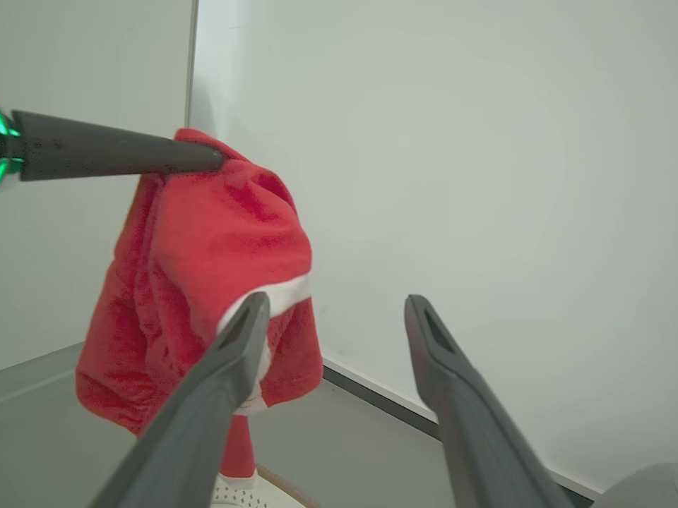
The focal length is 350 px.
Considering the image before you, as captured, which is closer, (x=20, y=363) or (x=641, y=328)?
(x=641, y=328)

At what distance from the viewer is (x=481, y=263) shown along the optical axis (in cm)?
69.1

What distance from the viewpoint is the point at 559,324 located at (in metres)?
0.631

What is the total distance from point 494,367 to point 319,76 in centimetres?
75.3

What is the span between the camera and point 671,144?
514 millimetres

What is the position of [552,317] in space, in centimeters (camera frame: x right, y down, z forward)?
(40.3, 12.0, 63.5)

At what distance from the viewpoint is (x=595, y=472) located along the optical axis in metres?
0.628

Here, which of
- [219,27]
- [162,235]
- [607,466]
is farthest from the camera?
[219,27]

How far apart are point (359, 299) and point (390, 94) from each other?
46.1 centimetres

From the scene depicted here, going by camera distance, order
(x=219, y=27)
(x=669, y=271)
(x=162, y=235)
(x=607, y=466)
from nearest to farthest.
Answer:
(x=162, y=235)
(x=669, y=271)
(x=607, y=466)
(x=219, y=27)

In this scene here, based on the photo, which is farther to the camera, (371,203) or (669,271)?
(371,203)

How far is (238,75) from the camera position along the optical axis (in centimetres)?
94.1

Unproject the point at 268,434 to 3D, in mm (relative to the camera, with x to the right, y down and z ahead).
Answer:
(-154, 394, 725)

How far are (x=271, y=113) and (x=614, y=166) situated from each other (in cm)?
74.3

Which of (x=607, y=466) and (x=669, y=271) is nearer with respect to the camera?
(x=669, y=271)

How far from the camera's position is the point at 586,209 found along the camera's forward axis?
0.586m

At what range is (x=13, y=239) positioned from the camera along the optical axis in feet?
1.921

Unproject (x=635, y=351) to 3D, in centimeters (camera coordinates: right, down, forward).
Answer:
(52.1, 17.0, 57.2)

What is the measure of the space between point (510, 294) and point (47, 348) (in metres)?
0.954

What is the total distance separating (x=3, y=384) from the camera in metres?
0.638

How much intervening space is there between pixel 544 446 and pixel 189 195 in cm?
83.3

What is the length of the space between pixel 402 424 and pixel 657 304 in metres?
0.564

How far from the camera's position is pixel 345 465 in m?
0.674
